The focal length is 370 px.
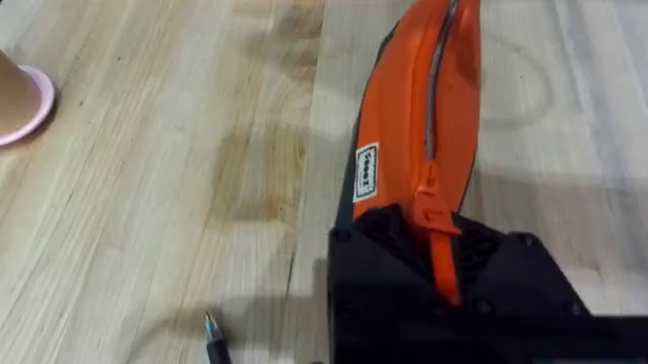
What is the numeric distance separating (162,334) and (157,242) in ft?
0.20

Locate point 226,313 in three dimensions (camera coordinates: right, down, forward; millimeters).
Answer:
(-62, 83, 239)

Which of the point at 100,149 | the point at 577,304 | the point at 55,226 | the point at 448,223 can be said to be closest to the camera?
the point at 577,304

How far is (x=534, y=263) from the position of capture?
0.14 metres

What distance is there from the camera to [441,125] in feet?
0.61

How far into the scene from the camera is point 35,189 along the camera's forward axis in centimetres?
27.6

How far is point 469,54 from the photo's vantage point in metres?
0.20

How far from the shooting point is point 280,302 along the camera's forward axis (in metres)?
0.24

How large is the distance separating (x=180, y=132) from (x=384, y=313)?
0.24 meters

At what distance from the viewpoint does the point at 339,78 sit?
322mm

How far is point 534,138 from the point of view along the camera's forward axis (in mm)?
298

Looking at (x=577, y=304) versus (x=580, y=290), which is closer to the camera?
(x=577, y=304)

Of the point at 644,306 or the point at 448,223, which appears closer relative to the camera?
the point at 448,223

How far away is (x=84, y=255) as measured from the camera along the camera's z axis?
255mm

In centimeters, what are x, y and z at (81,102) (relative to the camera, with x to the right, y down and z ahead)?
(-20.1, -7.0, 30.9)

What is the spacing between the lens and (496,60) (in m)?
0.33

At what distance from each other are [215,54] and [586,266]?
338 millimetres

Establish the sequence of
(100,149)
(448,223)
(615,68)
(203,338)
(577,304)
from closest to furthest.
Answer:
1. (577,304)
2. (448,223)
3. (203,338)
4. (100,149)
5. (615,68)

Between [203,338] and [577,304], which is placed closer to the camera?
[577,304]

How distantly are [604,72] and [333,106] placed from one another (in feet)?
0.80

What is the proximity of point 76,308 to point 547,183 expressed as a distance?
344mm

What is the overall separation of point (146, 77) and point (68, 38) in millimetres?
92

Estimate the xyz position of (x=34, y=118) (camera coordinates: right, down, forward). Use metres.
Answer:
(-0.227, -0.053, 0.292)
